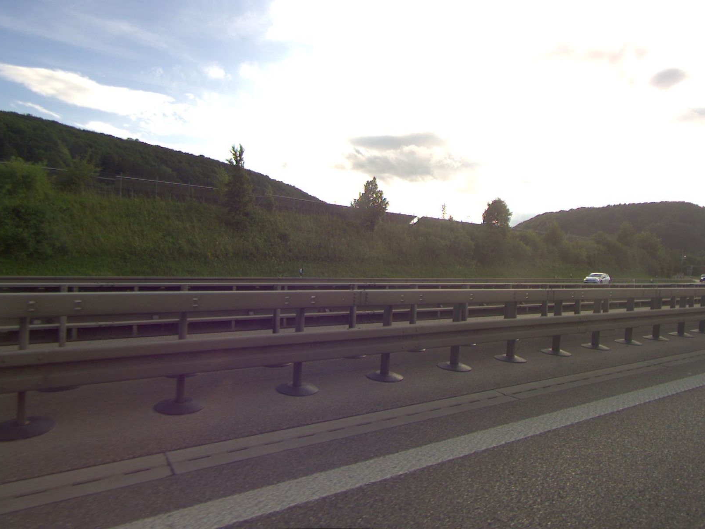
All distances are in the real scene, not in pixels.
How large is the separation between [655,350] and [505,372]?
421cm

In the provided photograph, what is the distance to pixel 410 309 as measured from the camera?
7769 millimetres

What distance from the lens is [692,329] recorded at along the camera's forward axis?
36.5 ft

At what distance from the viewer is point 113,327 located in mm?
5263

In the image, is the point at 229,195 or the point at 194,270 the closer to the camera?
the point at 194,270

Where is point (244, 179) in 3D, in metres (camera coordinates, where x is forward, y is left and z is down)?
(34.03, 8.58, -6.46)

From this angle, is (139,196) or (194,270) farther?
(139,196)

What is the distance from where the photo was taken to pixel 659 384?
5.96 meters

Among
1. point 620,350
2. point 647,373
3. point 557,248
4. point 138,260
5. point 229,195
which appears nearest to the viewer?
point 647,373

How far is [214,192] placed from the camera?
38.0 meters

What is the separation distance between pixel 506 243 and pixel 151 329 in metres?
55.2

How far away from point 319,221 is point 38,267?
23.3m

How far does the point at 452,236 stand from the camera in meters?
49.9

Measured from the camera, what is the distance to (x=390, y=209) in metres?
52.4

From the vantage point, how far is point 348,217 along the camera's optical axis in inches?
1767

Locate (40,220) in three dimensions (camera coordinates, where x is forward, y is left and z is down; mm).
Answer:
(22994, 17149, -2351)

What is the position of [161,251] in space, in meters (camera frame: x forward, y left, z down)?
(27.36, 12.32, -0.77)

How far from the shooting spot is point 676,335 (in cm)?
1023

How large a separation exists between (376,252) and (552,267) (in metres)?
35.2

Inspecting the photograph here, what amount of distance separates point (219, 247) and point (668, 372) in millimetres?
27521

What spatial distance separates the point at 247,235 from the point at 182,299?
29.8m

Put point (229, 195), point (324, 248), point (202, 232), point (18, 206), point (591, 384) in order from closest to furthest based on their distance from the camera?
point (591, 384) < point (18, 206) < point (202, 232) < point (229, 195) < point (324, 248)
